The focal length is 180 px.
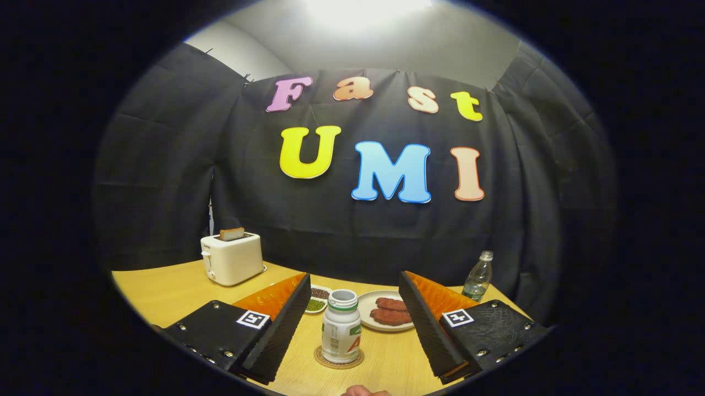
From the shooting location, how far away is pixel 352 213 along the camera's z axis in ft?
2.50

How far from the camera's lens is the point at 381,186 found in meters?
0.75

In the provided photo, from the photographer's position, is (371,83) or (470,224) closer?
(470,224)

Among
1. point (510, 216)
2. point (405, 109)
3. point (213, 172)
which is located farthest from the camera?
point (213, 172)

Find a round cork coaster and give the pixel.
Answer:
(324, 360)

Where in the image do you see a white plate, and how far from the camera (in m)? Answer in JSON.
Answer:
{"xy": [364, 311], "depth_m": 0.382}

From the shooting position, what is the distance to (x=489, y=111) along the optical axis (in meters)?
0.70

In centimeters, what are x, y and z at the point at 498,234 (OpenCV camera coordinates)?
(66.5, 15.8, 64.3)

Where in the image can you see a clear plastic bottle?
[478,276]

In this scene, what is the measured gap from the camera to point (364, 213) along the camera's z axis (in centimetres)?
75.6

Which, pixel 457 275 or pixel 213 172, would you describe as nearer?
pixel 457 275

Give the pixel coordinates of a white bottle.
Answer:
(341, 328)

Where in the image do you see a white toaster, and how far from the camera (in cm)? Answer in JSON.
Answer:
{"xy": [231, 259], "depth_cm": 43.7}

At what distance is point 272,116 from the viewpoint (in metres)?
0.88

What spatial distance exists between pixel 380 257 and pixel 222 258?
1.980 feet

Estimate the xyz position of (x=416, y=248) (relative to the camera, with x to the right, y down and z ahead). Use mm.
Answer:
(253, 209, 714)

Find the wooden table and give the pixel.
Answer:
(171, 291)

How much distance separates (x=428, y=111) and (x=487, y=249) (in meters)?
0.83

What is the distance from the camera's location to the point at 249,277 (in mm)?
495

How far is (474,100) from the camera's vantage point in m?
0.71

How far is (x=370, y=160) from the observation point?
766 mm

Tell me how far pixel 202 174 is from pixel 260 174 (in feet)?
1.61

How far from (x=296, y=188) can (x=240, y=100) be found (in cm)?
100.9
